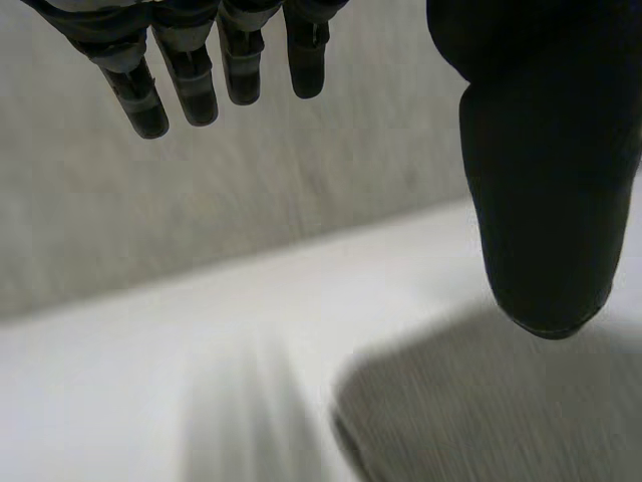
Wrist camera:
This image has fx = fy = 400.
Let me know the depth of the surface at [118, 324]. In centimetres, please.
about 52.3 centimetres

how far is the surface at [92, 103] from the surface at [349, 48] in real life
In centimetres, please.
about 39.9 centimetres

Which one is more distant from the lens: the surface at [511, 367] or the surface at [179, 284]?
the surface at [179, 284]

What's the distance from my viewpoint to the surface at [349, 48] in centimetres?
about 63.8 centimetres

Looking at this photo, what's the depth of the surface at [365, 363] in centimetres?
about 35.9 centimetres

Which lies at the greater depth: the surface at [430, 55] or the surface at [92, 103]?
the surface at [430, 55]

